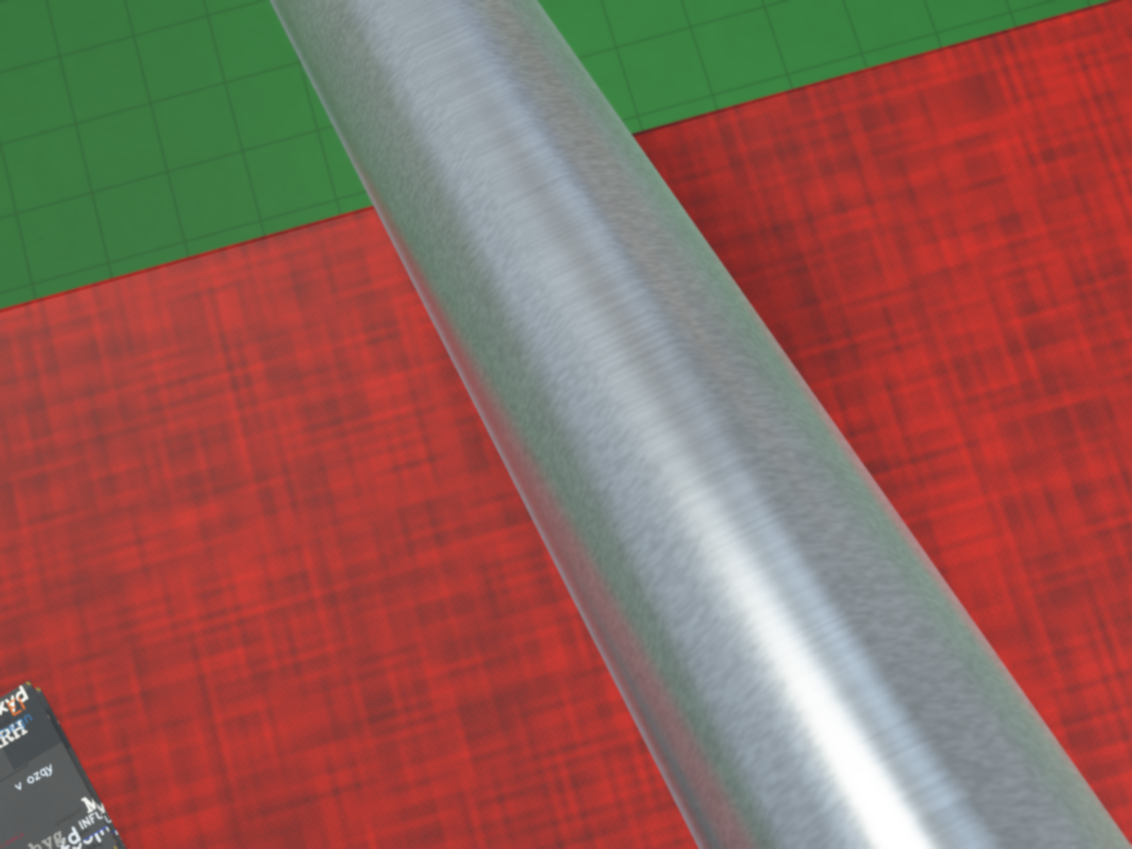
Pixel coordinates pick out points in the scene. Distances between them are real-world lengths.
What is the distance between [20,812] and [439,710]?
11.2cm

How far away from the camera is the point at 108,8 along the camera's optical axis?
1.377m

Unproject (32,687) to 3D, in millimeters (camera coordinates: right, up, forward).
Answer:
(-142, -70, 586)

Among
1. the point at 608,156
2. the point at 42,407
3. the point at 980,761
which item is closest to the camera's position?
the point at 980,761

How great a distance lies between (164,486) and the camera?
61.1cm

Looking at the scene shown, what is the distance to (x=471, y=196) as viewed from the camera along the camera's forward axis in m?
0.343

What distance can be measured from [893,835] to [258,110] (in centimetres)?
116.1

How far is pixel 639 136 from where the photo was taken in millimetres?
634

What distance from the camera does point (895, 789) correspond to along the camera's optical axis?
0.796 feet

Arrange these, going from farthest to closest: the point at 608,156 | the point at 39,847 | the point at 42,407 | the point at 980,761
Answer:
the point at 42,407 → the point at 39,847 → the point at 608,156 → the point at 980,761

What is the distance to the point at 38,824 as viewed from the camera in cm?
57.6

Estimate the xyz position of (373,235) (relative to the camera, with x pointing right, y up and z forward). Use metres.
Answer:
(-0.055, 0.054, 0.629)

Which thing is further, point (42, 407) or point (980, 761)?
point (42, 407)

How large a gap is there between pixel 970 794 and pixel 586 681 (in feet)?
1.162

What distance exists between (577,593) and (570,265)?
50 mm

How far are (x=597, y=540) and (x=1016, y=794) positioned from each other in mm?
72

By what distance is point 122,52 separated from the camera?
4.488ft

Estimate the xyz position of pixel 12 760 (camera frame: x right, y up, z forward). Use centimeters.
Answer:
(-14.6, -8.9, 58.1)

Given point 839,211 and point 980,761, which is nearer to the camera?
point 980,761

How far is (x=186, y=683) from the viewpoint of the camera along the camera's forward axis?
1.953ft

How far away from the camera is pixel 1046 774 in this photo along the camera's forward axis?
0.806 feet

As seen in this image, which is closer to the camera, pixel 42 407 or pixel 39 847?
pixel 39 847

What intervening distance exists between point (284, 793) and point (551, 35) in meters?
0.273
